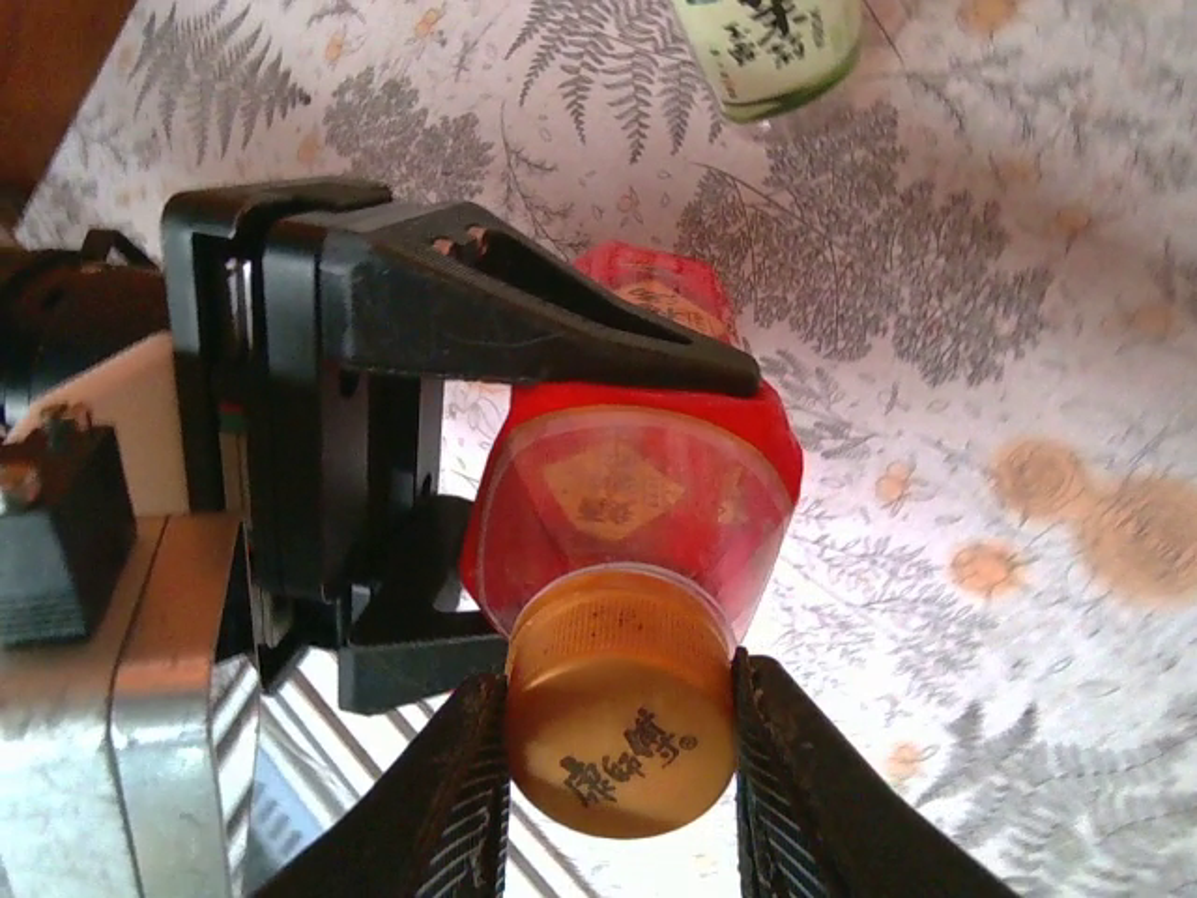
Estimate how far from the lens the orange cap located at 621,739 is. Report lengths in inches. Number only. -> 3.3
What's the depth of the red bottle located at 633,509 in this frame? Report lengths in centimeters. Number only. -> 11.2
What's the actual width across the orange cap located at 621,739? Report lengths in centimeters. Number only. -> 2.6
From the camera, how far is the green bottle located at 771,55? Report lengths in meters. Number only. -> 0.245
